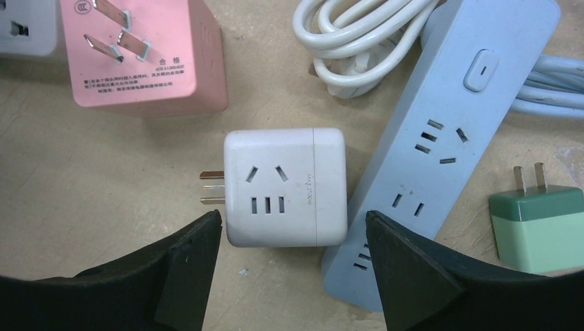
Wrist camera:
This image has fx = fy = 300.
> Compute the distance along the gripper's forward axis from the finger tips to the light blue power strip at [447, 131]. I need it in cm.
2.8
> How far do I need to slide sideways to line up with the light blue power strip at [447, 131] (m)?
right by 0.074
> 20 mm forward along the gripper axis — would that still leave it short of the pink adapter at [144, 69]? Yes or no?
Yes.
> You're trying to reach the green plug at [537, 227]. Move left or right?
right
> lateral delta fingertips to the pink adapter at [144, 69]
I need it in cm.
left by 6.9
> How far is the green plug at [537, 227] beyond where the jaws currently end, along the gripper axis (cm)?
0.6
